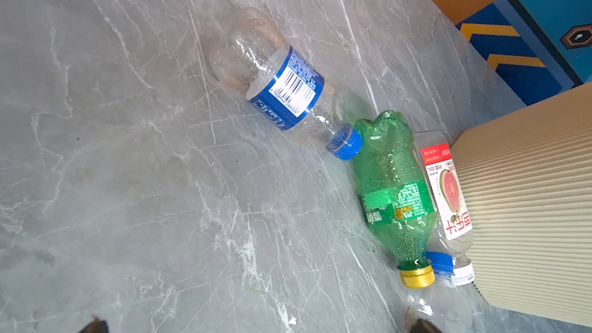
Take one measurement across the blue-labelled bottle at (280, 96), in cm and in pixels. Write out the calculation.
Real size ≈ 5.4 cm
Endpoints: (263, 113), (311, 67)
Apparent size = √((311 − 263)² + (113 − 67)²) = 66 px
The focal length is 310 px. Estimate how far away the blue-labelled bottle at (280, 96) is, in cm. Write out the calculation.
Distance from the camera = focal length × real size / apparent size = 310 × 5.4 / 66 = 25.4 cm
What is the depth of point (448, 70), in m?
0.487
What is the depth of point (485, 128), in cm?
42.1
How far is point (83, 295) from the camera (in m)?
0.202
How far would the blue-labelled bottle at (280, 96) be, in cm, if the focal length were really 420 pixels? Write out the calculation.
Distance from the camera = focal length × real size / apparent size = 420 × 5.4 / 66 = 34.4 cm
